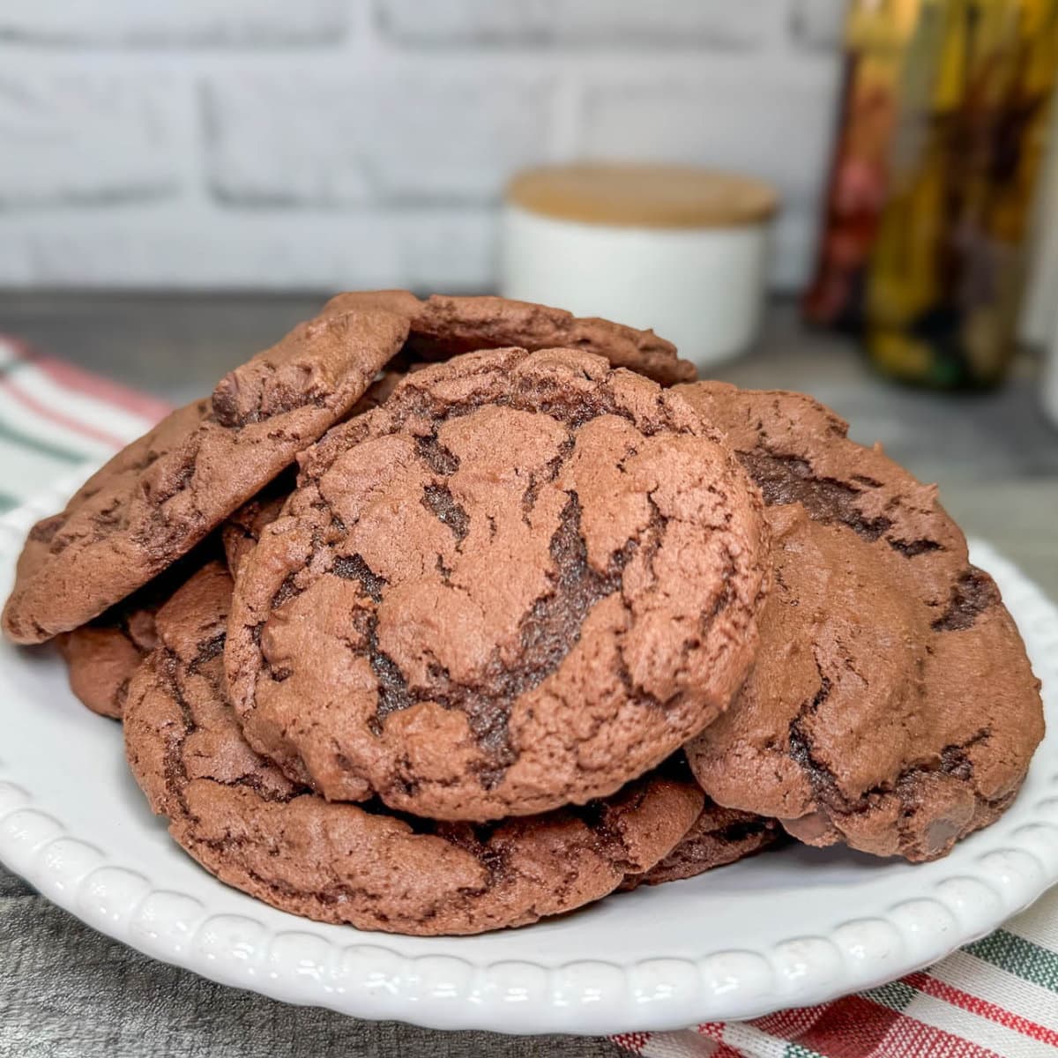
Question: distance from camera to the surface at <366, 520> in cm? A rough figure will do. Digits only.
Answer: 46

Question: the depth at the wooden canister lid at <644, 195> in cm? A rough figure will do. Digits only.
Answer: 72

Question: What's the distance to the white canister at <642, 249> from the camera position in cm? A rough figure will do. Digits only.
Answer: 70

